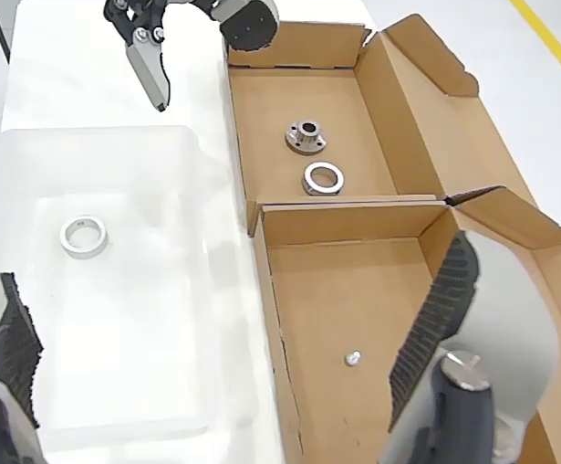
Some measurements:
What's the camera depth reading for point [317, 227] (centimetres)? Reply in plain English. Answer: 49.1 centimeters.
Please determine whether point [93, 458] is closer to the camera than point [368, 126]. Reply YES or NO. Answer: YES.
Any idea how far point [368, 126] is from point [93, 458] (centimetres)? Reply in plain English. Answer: It's about 53.2 centimeters.
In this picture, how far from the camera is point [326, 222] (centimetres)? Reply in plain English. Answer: Roughly 48.5 centimeters.
